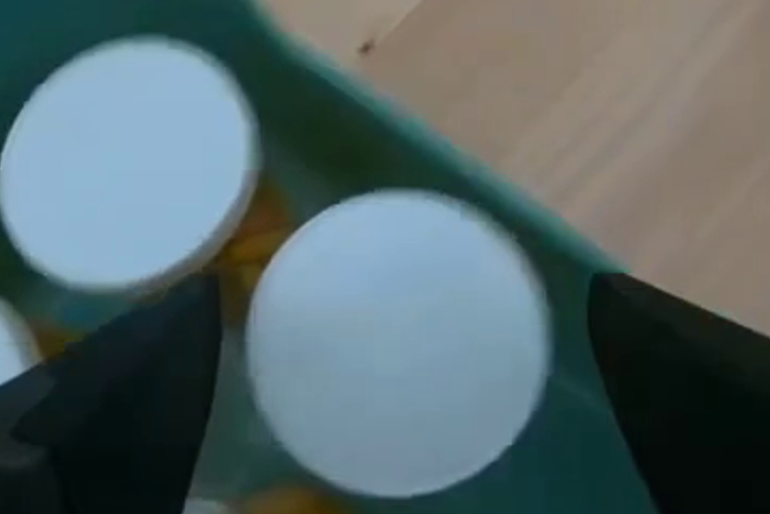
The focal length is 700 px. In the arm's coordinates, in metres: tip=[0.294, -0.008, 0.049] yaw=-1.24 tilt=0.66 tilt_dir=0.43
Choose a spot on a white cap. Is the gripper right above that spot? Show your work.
White cap: at (398, 317)
Spot straight below the gripper: (410, 306)
Gap right in the image ≈ -0.001 m
Gap up in the image ≈ -0.003 m
Image right, in the arm's axes = (cos(yaw), sin(yaw)) = (cos(-1.24), sin(-1.24)) = (0.325, -0.946)
Image up, in the arm's axes = (-sin(yaw), cos(yaw)) = (0.946, 0.325)
Move = gap right × image right + gap up × image up = -0.001 × (0.325, -0.946) + (-0.003) × (0.946, 0.325) = (-0.003, 0.000) m
Goal = tip + move = (0.294, -0.008) + (-0.003, 0.000) = (0.291, -0.008) m
Length of the move = √((-0.003)² + 0.000²) = 0.003 m
Lined up (within 0.02 m)? 0.003 < 0.02, so yes
